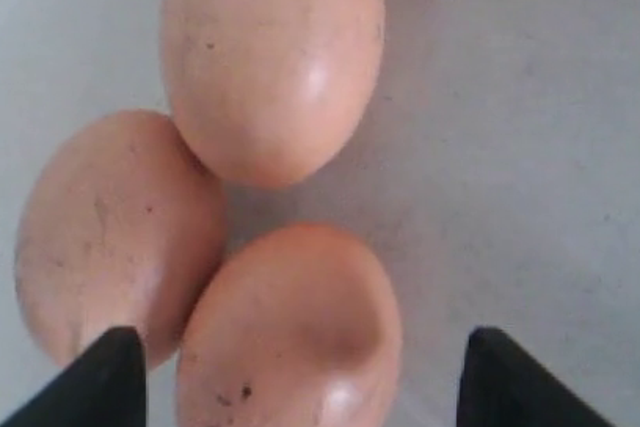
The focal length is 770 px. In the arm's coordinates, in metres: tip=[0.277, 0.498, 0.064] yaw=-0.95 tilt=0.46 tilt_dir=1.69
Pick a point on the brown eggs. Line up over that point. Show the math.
Brown eggs: at (287, 364)
Spot straight below the gripper: (332, 356)
Error right in the picture ~ -0.007 m
Error up in the picture ~ -0.003 m
Picture right, in the arm's axes = (cos(yaw), sin(yaw)) = (cos(-0.95), sin(-0.95)) = (0.582, -0.813)
Picture up, in the arm's axes = (-sin(yaw), cos(yaw)) = (0.813, 0.582)
Move = error right * picture right + error up * picture up = -0.007 * (0.582, -0.813) + (-0.003) * (0.813, 0.582) = (-0.007, 0.004) m
Goal = tip + move = (0.277, 0.498) + (-0.007, 0.004) = (0.270, 0.502) m
Distance to move = sqrt((-0.007)**2 + 0.004**2) = 0.008 m
Already lined up (within 0.02 m)? 0.008 < 0.02, so yes
